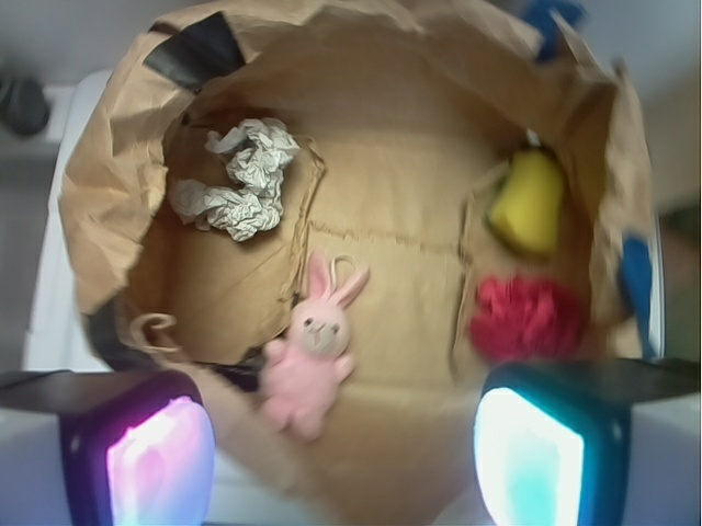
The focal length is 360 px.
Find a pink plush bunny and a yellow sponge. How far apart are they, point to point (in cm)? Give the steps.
Pink plush bunny: at (305, 366), depth: about 19.7 cm
Yellow sponge: at (522, 216), depth: about 21.7 cm
Difference in the image plane: about 15.6 cm
Depth difference = 21.7 - 19.7 = 2.0 cm
Distance = sqrt(difference in the image plane^2 + depth difference^2) = sqrt(15.6^2 + 2.0^2) = 15.7 cm
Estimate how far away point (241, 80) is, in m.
0.210
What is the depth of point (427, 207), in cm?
24.4
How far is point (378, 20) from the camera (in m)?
0.165
